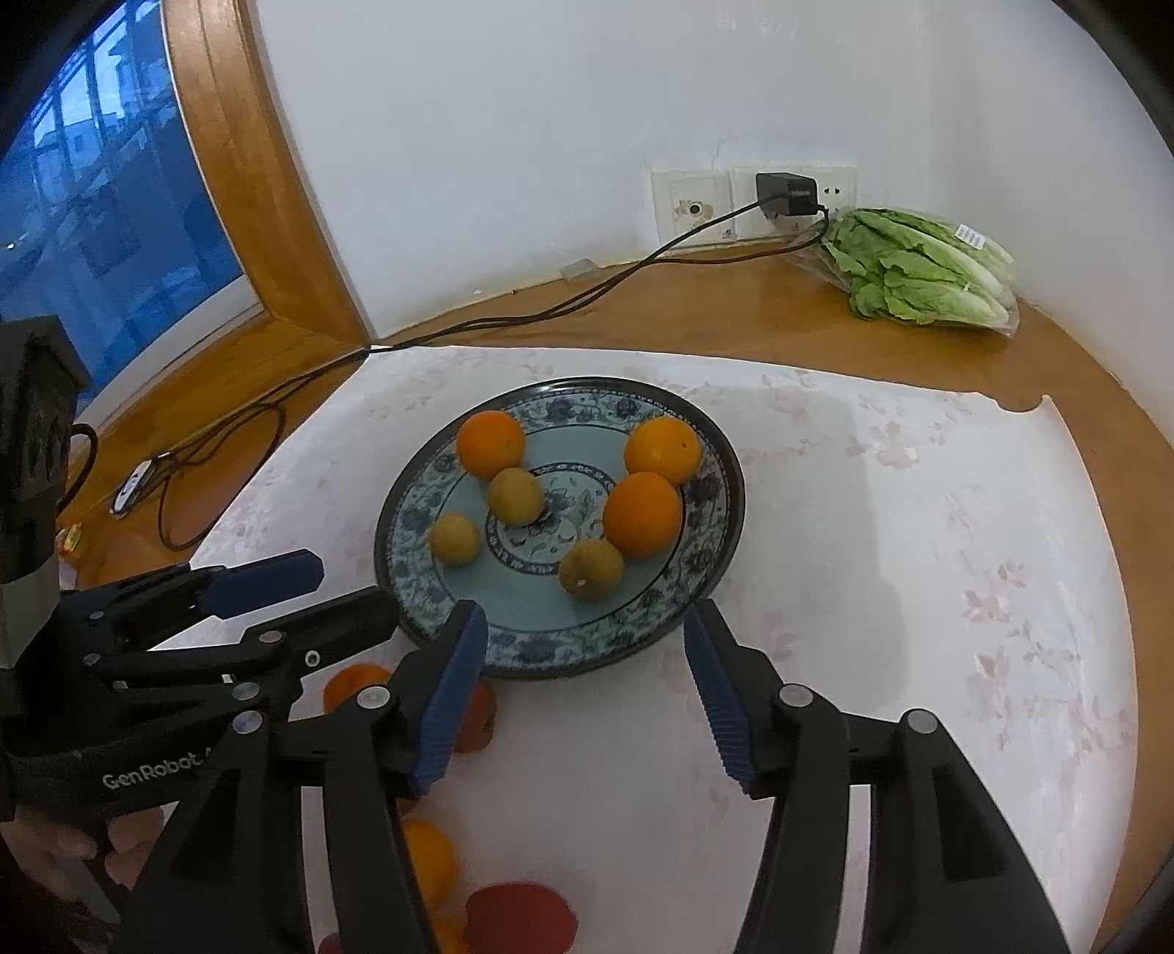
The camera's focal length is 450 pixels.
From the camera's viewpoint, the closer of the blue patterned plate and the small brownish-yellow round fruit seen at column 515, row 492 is the small brownish-yellow round fruit.
